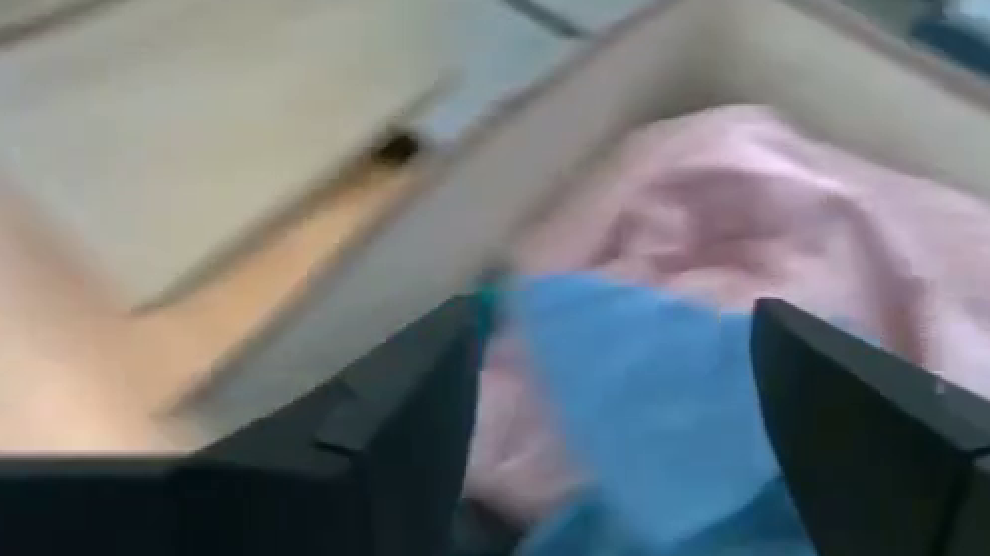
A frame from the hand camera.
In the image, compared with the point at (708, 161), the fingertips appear lower.
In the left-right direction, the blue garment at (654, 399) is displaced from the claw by 2.0 centimetres right.
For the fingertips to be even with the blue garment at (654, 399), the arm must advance 8.0 centimetres.
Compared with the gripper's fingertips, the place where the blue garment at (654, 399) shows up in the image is lower.
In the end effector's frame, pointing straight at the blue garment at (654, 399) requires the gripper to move down.
